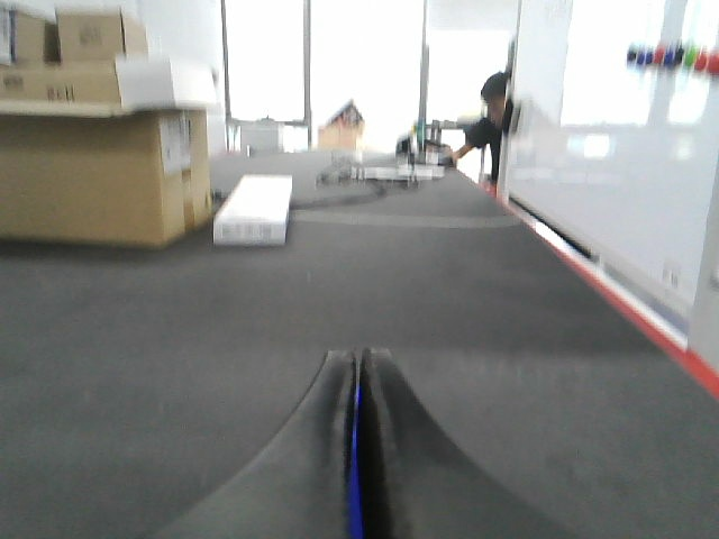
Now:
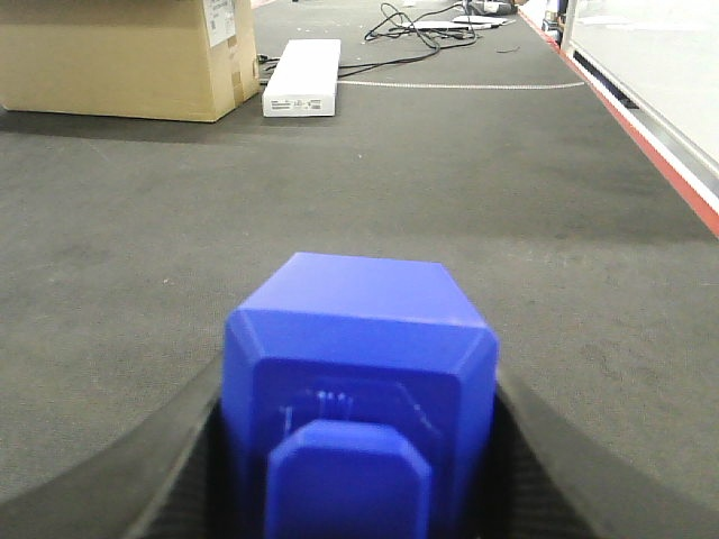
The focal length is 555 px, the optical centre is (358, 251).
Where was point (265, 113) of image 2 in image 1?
[215, 241]
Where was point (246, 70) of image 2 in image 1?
[199, 201]
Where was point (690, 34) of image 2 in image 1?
[610, 173]
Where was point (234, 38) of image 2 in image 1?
[188, 170]
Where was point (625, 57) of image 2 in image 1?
[554, 199]
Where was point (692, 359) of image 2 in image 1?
[659, 466]
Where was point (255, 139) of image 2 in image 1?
[202, 263]
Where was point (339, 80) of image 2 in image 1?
[290, 215]
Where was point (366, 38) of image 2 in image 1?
[317, 185]
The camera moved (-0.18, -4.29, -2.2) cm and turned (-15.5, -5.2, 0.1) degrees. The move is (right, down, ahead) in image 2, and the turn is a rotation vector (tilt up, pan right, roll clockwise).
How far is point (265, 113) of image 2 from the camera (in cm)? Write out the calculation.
Same point in image 1: (215, 241)
Lens distortion: small
Corrected for the turn = (215, 241) rotated by (15.5, 5.2, -0.1) degrees = (263, 88)
Shift in y = 88 - 113 = -25 px
Pixels from centre = 88 - 251 = -163 px
Depth = (focal length * move down - pixels from centre * move ahead) / shift = (555 * (-4.29) - (-163) * (-2.2)) / (-25) = (-2380.95 - 358.6) / (-25) = -2739.55 / (-25) = 109.6 cm
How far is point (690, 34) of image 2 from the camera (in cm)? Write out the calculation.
Same point in image 1: (610, 173)
Lens distortion: small
Corrected for the turn = (610, 173) rotated by (15.5, 5.2, -0.1) degrees = (698, 1)
Shift in y = 1 - 34 = -33 px
Pixels from centre = 1 - 251 = -250 px
Depth = (focal length * move down - pixels from centre * move ahead) / shift = (555 * (-4.29) - (-250) * (-2.2)) / (-33) = (-2380.95 - 550) / (-33) = -2930.95 / (-33) = 88.8 cm
